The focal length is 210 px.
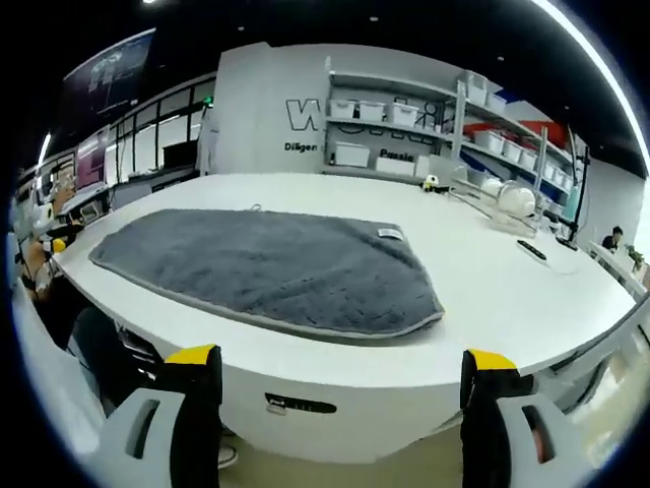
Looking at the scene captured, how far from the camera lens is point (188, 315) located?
0.611ft

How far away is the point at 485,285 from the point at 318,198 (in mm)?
531

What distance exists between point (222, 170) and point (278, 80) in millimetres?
1519

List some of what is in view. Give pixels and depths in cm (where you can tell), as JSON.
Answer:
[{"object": "white table", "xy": [488, 275], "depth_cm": 30.2}, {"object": "white plastic bins", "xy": [371, 109], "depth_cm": 198.8}, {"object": "grey terry towel", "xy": [274, 269], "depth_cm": 26.9}, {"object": "small white tag", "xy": [389, 234]}]

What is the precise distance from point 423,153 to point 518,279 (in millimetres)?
2828

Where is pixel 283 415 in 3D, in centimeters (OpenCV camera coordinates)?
(-5.5, 17.5, 17.6)

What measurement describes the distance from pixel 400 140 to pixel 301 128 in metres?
1.35

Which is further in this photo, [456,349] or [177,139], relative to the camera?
[177,139]

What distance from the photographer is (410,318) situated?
0.658 feet

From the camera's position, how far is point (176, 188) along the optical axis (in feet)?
2.90

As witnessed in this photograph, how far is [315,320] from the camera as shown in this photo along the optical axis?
0.20m

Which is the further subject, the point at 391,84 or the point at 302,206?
the point at 391,84

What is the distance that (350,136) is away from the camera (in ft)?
8.39

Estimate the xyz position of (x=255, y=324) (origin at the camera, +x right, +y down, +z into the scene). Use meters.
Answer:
(-0.080, 0.074, 0.199)

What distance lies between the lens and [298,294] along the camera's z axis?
0.23 meters

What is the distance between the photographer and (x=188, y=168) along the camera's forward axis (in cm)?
227.6

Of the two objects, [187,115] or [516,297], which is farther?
[187,115]

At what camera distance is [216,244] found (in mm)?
322
